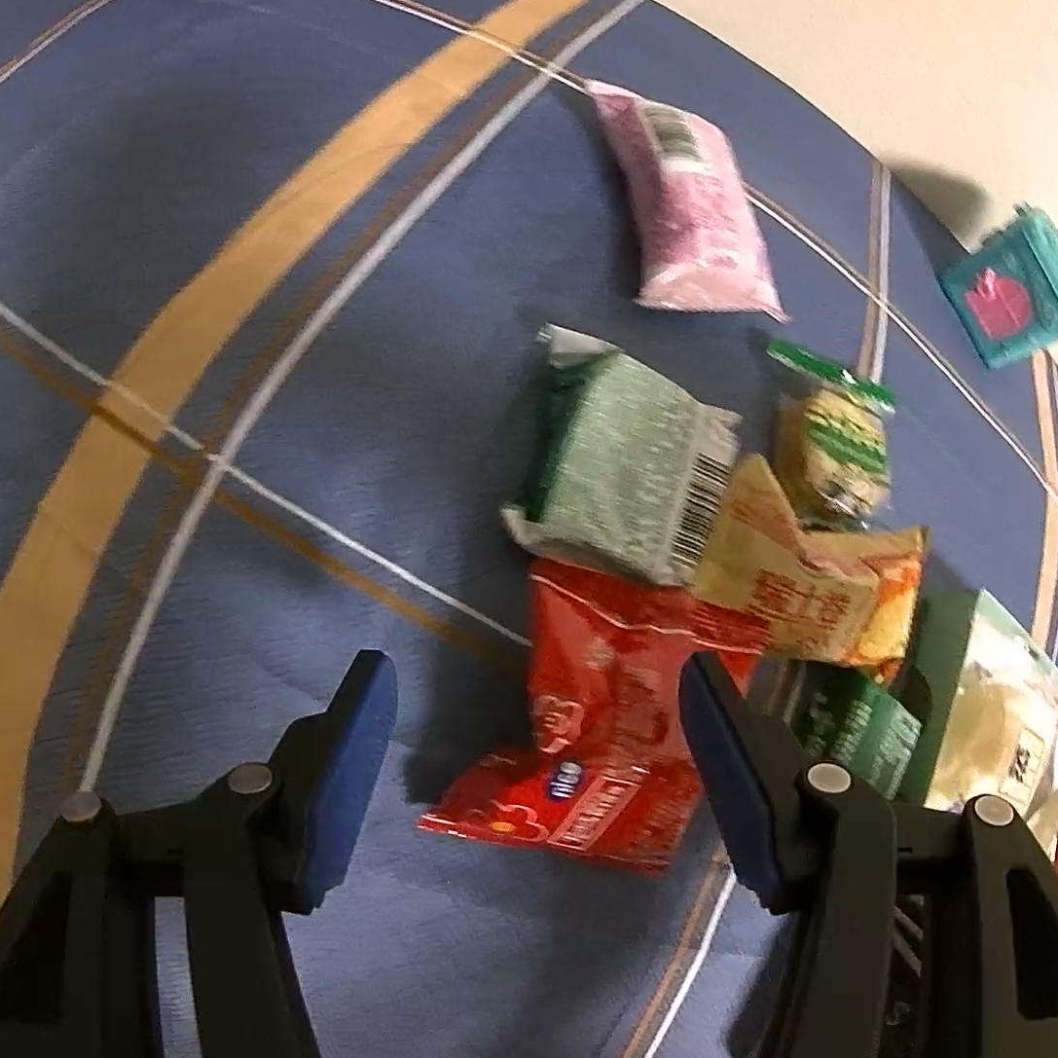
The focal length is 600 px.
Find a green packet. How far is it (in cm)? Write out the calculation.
Position in the image: (631, 471)
Opposite edges: (542, 439), (727, 485)
Span in pixels = √((727 − 542)² + (485 − 439)²) = 191 px
Physical span ≈ 5.6 cm
Depth = focal length × physical span ÷ span in pixels = 600 × 5.6 ÷ 191 = 17.6 cm
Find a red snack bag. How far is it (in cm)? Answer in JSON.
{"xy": [609, 779], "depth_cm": 13.0}
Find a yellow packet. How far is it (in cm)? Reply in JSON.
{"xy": [836, 595], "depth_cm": 15.8}
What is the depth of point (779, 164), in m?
0.261
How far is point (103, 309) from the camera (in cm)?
14.3
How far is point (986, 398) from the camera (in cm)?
28.6
